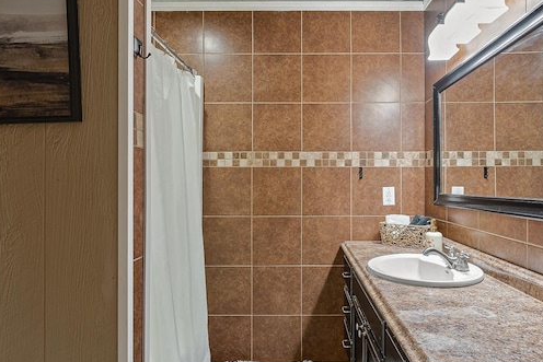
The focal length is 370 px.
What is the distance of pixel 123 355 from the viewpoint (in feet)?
3.09

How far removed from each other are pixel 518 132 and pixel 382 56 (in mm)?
1249

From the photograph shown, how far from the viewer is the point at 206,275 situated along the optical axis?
2504 millimetres

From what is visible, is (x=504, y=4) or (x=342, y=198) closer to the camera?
(x=504, y=4)

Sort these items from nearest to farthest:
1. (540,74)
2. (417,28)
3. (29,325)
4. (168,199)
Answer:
(29,325), (540,74), (168,199), (417,28)

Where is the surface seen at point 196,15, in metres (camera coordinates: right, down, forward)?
(-0.50, -1.12, 2.51)

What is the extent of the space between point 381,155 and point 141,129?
176cm

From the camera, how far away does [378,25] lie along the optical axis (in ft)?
8.07

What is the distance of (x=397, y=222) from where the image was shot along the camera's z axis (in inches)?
89.5

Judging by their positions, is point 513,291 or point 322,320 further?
point 322,320

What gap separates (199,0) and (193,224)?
4.98ft

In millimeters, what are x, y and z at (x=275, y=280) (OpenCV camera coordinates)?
(29, 678, 2481)

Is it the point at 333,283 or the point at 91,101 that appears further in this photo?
the point at 333,283

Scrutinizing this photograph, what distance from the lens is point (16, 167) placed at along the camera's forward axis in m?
0.97

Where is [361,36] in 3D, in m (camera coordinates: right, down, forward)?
(0.61, -0.98, 2.46)

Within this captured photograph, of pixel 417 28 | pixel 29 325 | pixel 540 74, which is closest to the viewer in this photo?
pixel 29 325

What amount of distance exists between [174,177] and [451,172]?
4.90 feet

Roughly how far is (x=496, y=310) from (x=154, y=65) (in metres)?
1.60

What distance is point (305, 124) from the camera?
247 cm

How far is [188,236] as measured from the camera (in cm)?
198

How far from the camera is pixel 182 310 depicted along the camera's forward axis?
1.90m

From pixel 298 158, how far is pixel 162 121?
3.36 ft

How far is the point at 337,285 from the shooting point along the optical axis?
246 centimetres
